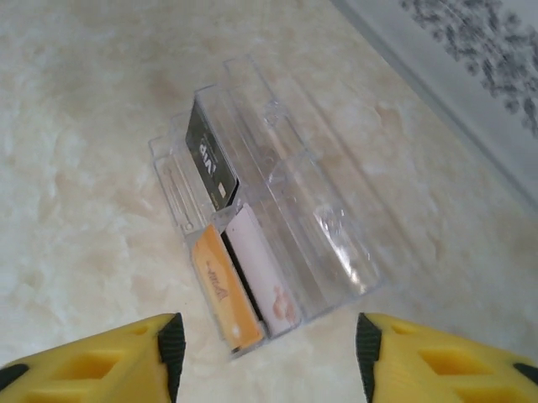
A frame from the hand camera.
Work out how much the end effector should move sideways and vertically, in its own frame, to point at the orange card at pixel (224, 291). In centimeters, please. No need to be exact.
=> Left by 3 centimeters / down by 9 centimeters
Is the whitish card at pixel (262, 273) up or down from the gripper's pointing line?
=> Down
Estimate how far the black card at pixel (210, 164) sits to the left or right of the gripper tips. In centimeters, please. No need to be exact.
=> Left by 5 centimeters
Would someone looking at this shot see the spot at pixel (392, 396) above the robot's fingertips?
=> No
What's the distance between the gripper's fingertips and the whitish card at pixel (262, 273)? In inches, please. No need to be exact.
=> 5 inches
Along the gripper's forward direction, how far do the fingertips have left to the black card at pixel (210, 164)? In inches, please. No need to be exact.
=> 7 inches
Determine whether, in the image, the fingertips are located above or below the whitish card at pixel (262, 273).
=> Below
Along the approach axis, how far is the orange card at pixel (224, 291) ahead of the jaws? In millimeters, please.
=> 122 millimeters
